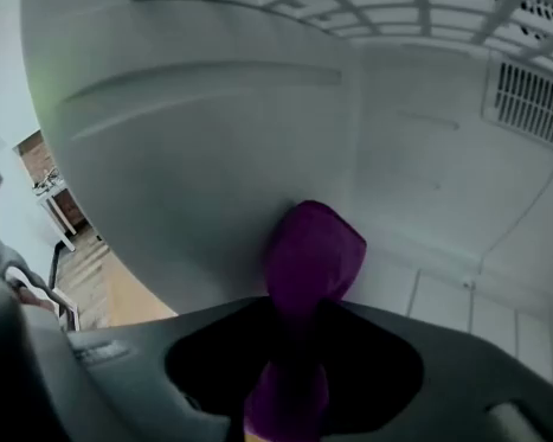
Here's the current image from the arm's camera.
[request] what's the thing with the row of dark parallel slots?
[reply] It's a vent grille set in the pale wall.
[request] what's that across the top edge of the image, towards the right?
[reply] a white wire rack
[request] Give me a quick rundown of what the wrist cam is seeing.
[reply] The camera is looking into a pale, box-like interior that looks like a fridge or freezer, with smooth walls and a grid overhead. Dark gripper parts fill the bottom of the frame, with something purple in the middle. Past the left edge there's a bit of a room with a wood-look floor.
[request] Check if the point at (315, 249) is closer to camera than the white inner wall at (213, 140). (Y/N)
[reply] N
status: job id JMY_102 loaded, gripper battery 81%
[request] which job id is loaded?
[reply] JMY_102
